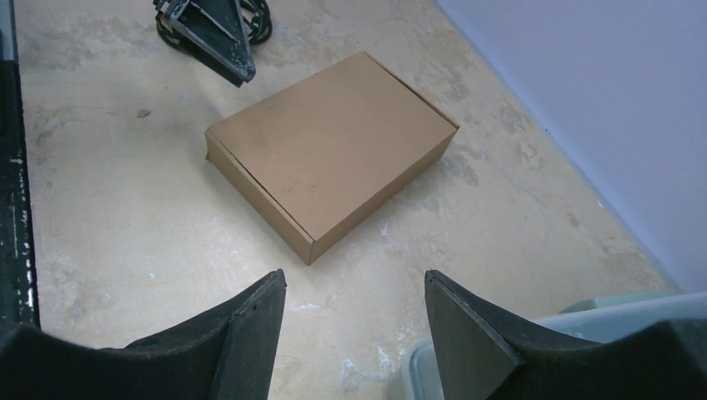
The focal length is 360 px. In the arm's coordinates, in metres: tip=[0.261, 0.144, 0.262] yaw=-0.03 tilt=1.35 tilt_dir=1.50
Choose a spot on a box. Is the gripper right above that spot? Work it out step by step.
Box: at (325, 147)
Going straight down, the gripper lands at: (308, 356)
Offset right in the picture: about -0.001 m
Offset up in the picture: about 0.218 m
Picture right, in the arm's axes = (cos(yaw), sin(yaw)) = (cos(-0.03), sin(-0.03)) = (1.000, -0.030)
Picture up, in the arm's axes = (-sin(yaw), cos(yaw)) = (0.030, 1.000)
Move = offset right * picture right + offset up * picture up = -0.001 * (1.000, -0.030) + 0.218 * (0.030, 1.000) = (0.006, 0.218) m
New position = tip + move = (0.261, 0.144) + (0.006, 0.218) = (0.267, 0.362) m
Length of the move = sqrt(0.006^2 + 0.218^2) = 0.218 m
Lined up (within 0.02 m)? 0.218 >= 0.02, so no
